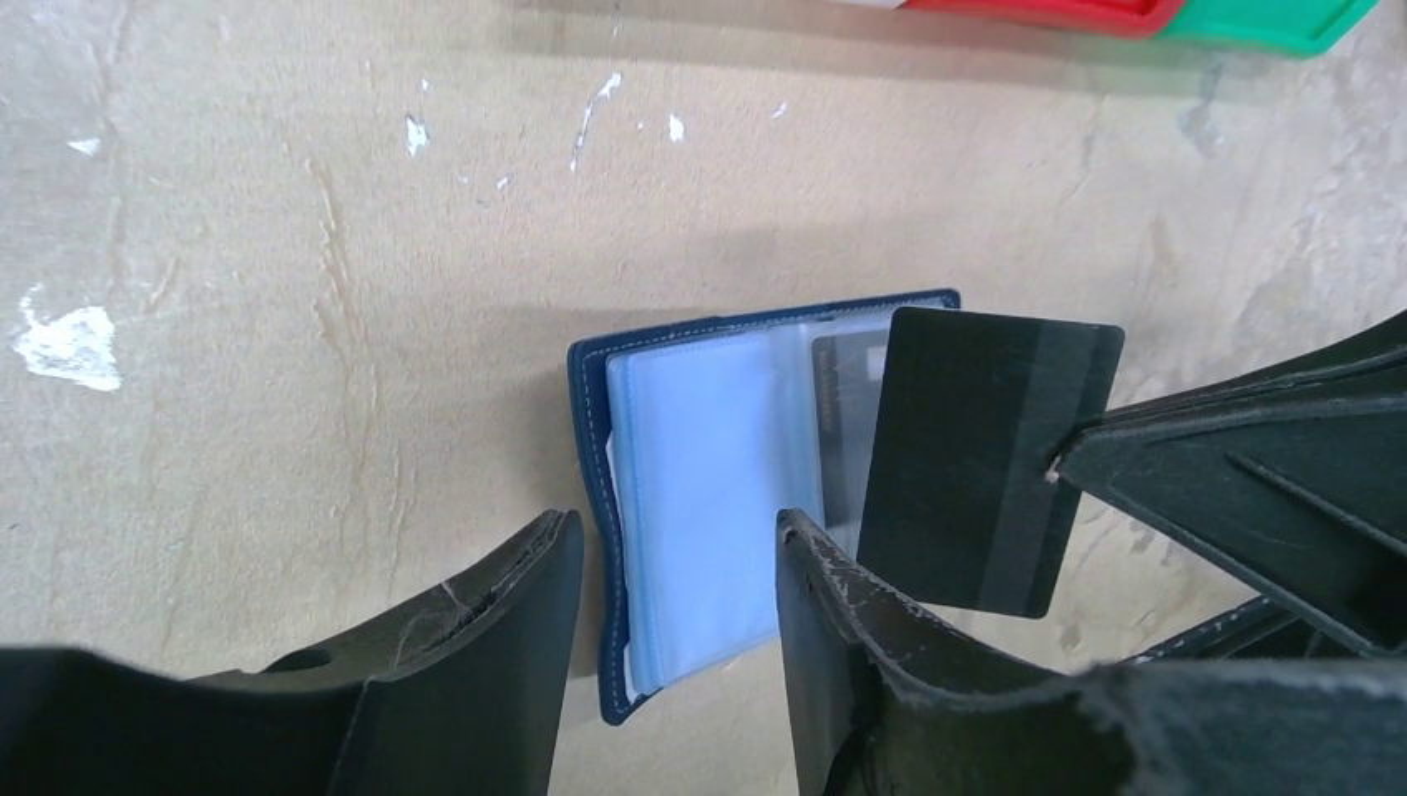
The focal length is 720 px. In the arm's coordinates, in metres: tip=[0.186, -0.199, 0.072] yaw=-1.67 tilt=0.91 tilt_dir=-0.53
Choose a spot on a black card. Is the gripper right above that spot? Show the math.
Black card: at (994, 377)
Spot straight below the gripper: (612, 498)
Error right in the image ≈ 0.079 m
Error up in the image ≈ 0.032 m
Image right, in the arm's axes = (cos(yaw), sin(yaw)) = (cos(-1.67), sin(-1.67)) = (-0.099, -0.995)
Image up, in the arm's axes = (-sin(yaw), cos(yaw)) = (0.995, -0.099)
Move = error right * image right + error up * image up = 0.079 * (-0.099, -0.995) + 0.032 * (0.995, -0.099) = (0.024, -0.082) m
New position = tip + move = (0.186, -0.199) + (0.024, -0.082) = (0.210, -0.281) m
Length of the move = sqrt(0.024^2 + (-0.082)^2) = 0.085 m
Lined up (within 0.02 m)? 0.085 >= 0.02, so no
